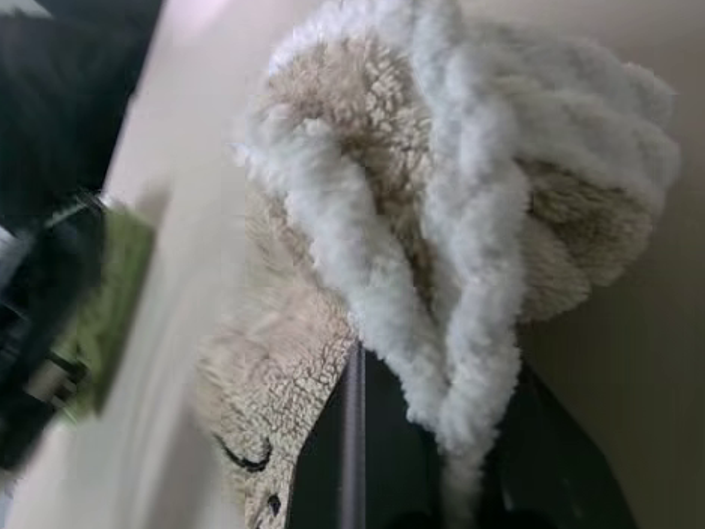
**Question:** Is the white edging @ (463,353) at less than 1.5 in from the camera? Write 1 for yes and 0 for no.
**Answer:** 0

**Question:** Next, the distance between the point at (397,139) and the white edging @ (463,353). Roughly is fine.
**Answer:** 1 in

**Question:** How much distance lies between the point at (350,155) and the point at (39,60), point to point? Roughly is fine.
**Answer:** 38 in

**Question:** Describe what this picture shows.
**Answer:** A dark gripper is up against a fluffy beige and white item with a stitched face on a pale surface, with a green object and dark items off to the left.

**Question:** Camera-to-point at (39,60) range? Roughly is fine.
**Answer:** 35 in

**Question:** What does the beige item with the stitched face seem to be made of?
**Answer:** Fluffy fleece or plush fabric

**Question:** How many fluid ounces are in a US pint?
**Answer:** There are 16 US fluid ounces in a US pint.

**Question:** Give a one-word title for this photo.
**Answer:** Fluffy

